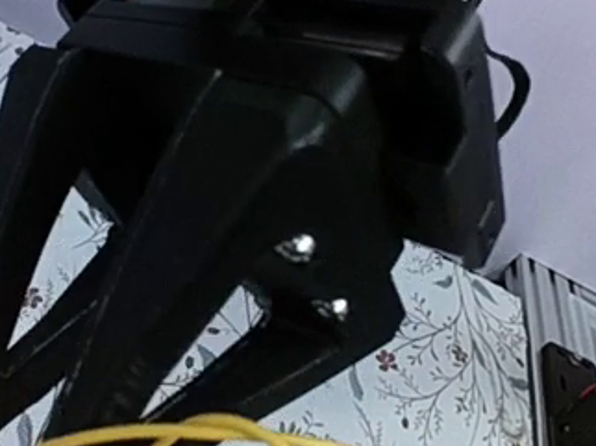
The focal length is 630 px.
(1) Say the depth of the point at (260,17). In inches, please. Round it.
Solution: The depth at the point at (260,17) is 4 inches.
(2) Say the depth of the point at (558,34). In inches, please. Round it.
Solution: The depth at the point at (558,34) is 19 inches.
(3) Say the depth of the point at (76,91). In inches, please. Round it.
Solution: The depth at the point at (76,91) is 5 inches.
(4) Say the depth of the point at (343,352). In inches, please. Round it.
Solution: The depth at the point at (343,352) is 5 inches.
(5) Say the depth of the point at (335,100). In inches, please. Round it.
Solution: The depth at the point at (335,100) is 3 inches.
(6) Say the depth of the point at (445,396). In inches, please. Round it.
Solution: The depth at the point at (445,396) is 18 inches.
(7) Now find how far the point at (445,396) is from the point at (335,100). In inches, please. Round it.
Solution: Measured in 3D, the distance from the point at (335,100) to the point at (445,396) is 16 inches.
